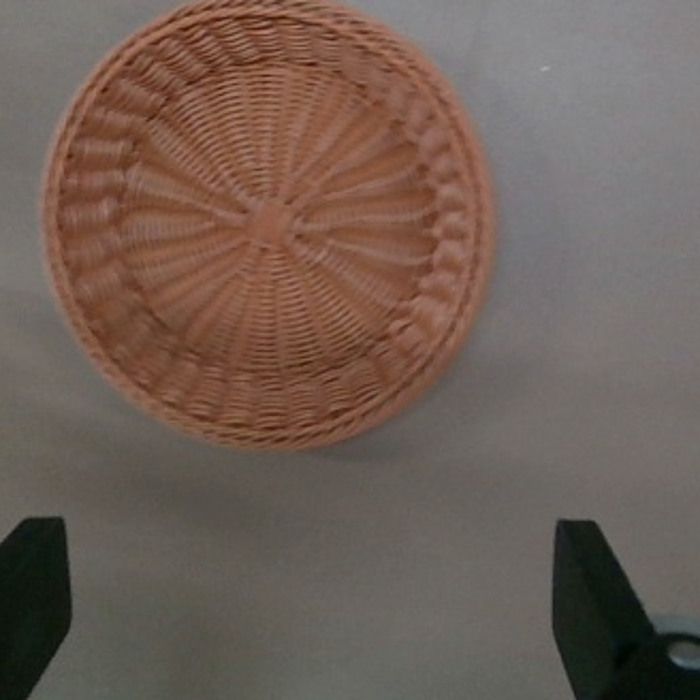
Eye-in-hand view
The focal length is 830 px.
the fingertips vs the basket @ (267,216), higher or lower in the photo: lower
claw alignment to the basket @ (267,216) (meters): 0.062 to the left, then 0.019 up
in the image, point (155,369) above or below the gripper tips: above
